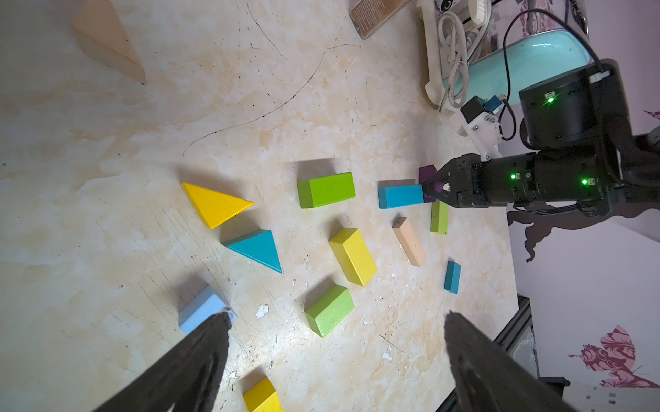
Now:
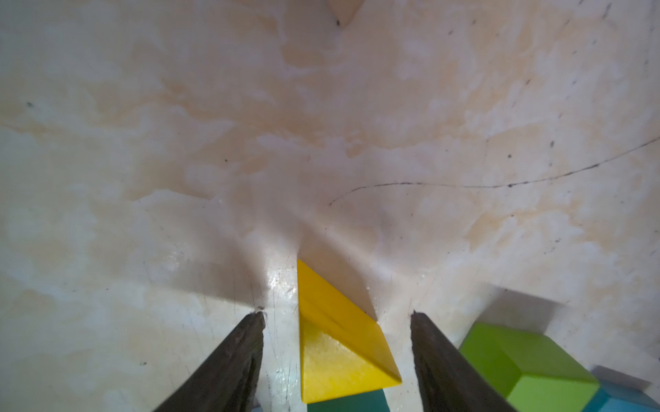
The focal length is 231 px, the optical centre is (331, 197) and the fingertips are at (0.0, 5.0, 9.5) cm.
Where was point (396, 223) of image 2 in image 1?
[221, 151]
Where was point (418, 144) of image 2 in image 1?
[208, 115]
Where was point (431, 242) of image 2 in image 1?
[245, 153]
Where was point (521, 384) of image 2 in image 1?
[312, 185]
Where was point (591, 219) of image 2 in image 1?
[311, 116]
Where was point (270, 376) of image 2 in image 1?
[204, 262]
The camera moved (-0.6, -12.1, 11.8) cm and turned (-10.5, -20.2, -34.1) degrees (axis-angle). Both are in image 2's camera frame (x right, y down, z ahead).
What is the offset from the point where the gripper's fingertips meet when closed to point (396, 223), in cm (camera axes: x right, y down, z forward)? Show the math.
Match in image 1: (221, 151)
Lens distortion: small
Without the rotation = (221, 151) rotated by (10.5, 20.2, 34.1) degrees = (357, 81)
Disparity in y = 81 - 223 = -142 px
Pixels from centre = 81 - 197 = -116 px
Depth = (focal length * move down - pixels from centre * move ahead) / disparity = (231 * (-12.1) - (-116) * 11.8) / (-142) = (-2795.1 - (-1368.8)) / (-142) = -1426.3 / (-142) = 10.0 cm
Right of the camera = (x - centre x) * depth / focal length = (396 - 331) * 10.0 / 231 = 2.8 cm
Down from the camera = (y - centre y) * depth / focal length = (223 - 197) * 10.0 / 231 = 1.1 cm
From the fingertips = (right, down, depth) - fingertips = (2.8, 1.1, 10.0) - (0.0, 5.0, 9.5) = (2.8, -3.9, 0.5) cm
Between the fingers? no
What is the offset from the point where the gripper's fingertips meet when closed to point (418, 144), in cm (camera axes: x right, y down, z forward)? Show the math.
Match in image 1: (208, 115)
Lens distortion: small
Without the rotation = (208, 115) rotated by (10.5, 20.2, 34.1) degrees = (366, 40)
Disparity in y = 40 - 144 = -104 px
Pixels from centre = 40 - 197 = -157 px
Depth = (focal length * move down - pixels from centre * move ahead) / disparity = (231 * (-12.1) - (-157) * 11.8) / (-104) = (-2795.1 - (-1852.6)) / (-104) = -942.5 / (-104) = 9.1 cm
Right of the camera = (x - centre x) * depth / focal length = (418 - 331) * 9.1 / 231 = 3.4 cm
Down from the camera = (y - centre y) * depth / focal length = (144 - 197) * 9.1 / 231 = -2.1 cm
From the fingertips = (right, down, depth) - fingertips = (3.4, -2.1, 9.1) - (0.0, 5.0, 9.5) = (3.4, -7.1, -0.4) cm
Between the fingers? no
